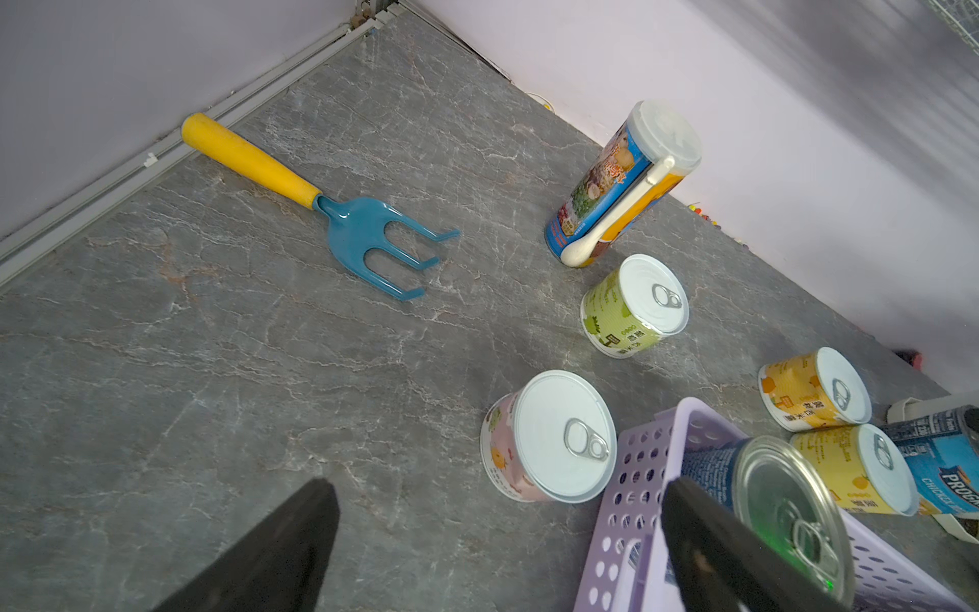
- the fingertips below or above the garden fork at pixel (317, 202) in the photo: Below.
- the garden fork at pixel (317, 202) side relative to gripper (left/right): Left.
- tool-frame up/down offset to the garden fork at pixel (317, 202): Up: 0.029 m.
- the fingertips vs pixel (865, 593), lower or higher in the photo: Higher.
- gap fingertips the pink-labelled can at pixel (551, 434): 0.132 m.
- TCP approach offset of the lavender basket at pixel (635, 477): 0.111 m.
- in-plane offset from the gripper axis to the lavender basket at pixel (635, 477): Right: 0.106 m, down: 0.137 m.
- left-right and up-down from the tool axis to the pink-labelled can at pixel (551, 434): Right: 0.037 m, down: 0.081 m.
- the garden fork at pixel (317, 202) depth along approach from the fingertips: 0.221 m.
